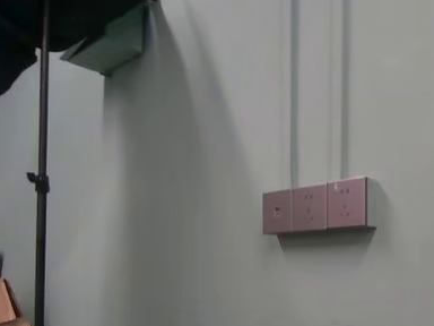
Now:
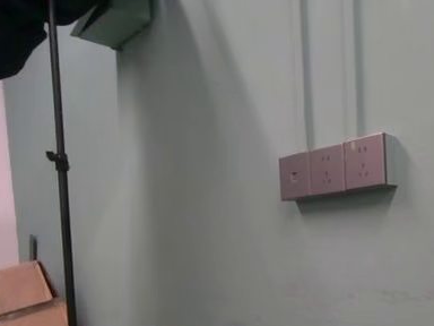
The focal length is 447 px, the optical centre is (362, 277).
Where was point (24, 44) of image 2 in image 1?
[13, 66]
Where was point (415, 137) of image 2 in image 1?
[395, 183]
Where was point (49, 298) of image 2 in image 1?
[12, 317]
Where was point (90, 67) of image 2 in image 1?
[77, 90]
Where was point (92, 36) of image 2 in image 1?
[82, 62]
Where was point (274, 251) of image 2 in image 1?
[252, 283]
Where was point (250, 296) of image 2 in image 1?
[225, 325]
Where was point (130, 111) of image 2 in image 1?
[115, 136]
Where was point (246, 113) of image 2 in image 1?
[233, 148]
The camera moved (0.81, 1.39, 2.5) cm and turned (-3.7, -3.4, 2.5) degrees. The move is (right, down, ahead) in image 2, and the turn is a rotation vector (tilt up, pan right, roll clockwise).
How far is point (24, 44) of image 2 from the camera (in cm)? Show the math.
Same point in image 1: (13, 66)
Lens distortion: small
With the camera's turn undone = (13, 66) rotated by (3.7, 3.4, -2.5) degrees = (35, 55)
Shift in x = 35 - 24 = 11 px
Pixels from centre = 35 - 362 = -327 px
Depth = (focal length × move right - pixels from centre × move ahead) / shift = (447 × 0.81 - (-327) × 2.5) / 11 = (362.07 - (-817.5)) / 11 = 1179.57 / 11 = 107.2 cm
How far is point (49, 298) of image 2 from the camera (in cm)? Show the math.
Same point in image 1: (12, 317)
Lens distortion: too large to triangulate
Depth ≈ 159.9 cm
